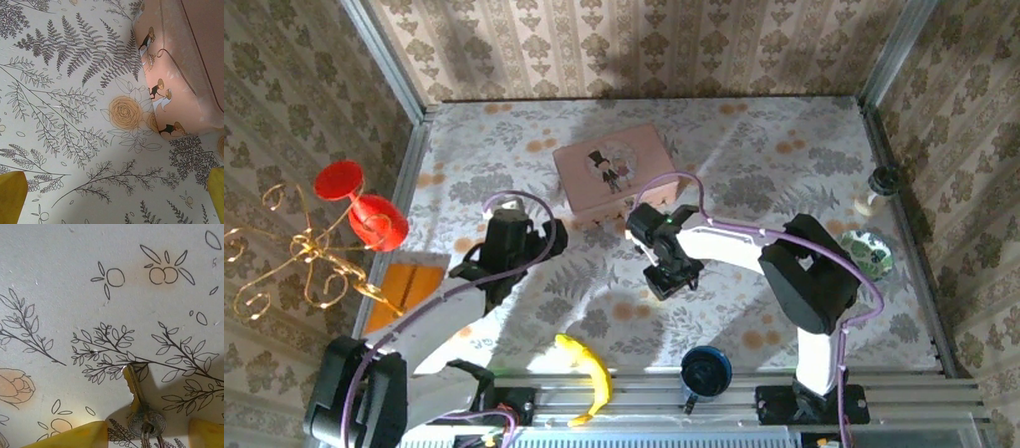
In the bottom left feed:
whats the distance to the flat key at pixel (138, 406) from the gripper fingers 0.6 inches
